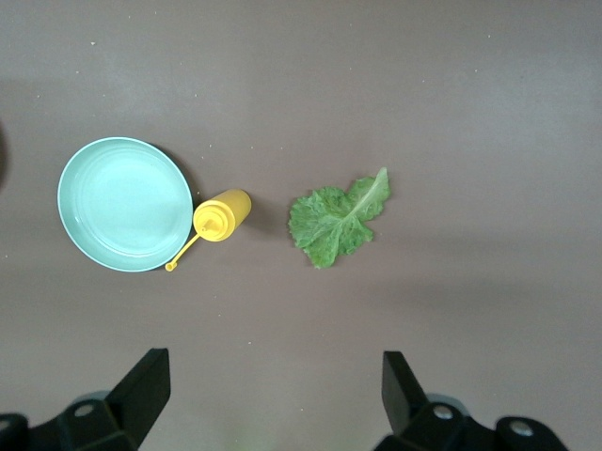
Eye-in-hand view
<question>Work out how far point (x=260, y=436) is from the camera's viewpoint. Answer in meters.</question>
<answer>about 0.636 m</answer>
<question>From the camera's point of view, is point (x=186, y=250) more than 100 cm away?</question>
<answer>no</answer>
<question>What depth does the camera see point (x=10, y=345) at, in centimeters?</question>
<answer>about 60.5 cm</answer>
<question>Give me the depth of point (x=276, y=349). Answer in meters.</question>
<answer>about 0.598 m</answer>
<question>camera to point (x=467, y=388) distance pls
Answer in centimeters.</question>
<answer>about 60.7 cm</answer>
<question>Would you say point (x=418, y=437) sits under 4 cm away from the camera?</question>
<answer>no</answer>
